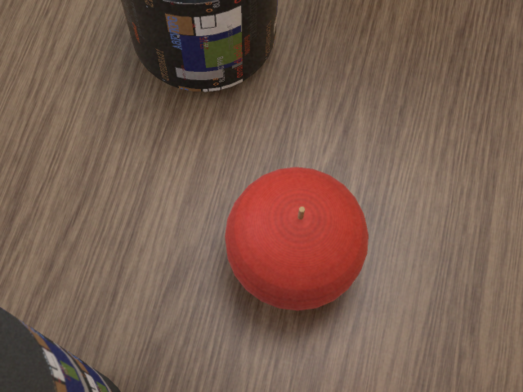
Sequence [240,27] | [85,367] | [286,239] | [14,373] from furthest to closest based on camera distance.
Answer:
[240,27] → [286,239] → [85,367] → [14,373]

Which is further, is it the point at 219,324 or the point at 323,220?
the point at 219,324

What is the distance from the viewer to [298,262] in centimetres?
31.8

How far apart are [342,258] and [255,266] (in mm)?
39

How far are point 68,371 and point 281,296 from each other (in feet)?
0.383

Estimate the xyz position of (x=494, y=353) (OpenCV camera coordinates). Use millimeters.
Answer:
(116, 78, 363)

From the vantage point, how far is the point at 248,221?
12.85 inches

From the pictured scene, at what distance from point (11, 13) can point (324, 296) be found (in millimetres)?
254

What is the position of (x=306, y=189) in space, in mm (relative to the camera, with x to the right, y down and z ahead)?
(20, -3, 327)

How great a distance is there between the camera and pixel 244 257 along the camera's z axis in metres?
0.327

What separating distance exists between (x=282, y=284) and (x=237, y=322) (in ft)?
0.180

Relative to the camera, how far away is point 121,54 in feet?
1.381

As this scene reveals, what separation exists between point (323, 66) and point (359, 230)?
0.127m

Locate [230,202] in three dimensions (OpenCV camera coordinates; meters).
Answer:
(-0.017, 0.004, 0.389)

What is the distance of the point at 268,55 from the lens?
413 mm

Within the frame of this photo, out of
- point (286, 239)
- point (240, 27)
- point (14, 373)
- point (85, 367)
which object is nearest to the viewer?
point (14, 373)

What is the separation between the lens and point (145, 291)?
0.372m

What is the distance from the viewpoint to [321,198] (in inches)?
12.81

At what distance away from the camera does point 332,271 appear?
1.058ft

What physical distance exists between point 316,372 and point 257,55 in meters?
0.170

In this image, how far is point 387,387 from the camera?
1.170 feet

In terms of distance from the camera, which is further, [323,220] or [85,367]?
[323,220]

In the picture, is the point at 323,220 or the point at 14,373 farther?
the point at 323,220
